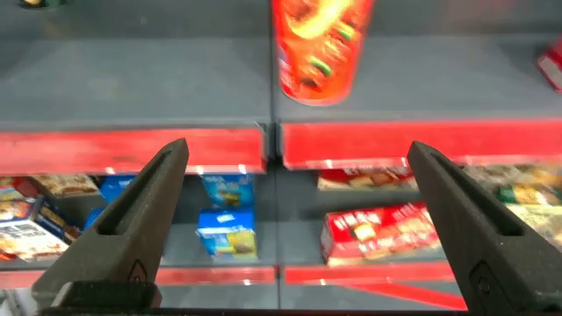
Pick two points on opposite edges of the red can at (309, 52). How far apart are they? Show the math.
Actual size ≈ 7.0 cm
Opposite edges: (277, 52), (359, 52)
Size in the image = 359 - 277 = 82 px
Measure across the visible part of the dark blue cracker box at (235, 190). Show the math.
Actual size ≈ 9.7 cm
Opposite edges: (207, 191), (253, 190)
Size in the image = √((253 - 207)² + (191 - 190)²) = 46 px
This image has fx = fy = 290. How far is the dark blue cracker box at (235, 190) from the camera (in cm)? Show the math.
Depth = focal length × actual size / size in the image = 290 × 9.7 / 46 = 61.2 cm
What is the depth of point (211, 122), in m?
0.257
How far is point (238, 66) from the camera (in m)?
0.308
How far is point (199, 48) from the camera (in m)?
0.330
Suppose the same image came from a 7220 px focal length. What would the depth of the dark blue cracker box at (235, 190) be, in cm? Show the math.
Depth = focal length × actual size / size in the image = 7220 × 9.7 / 46 = 1522.5 cm
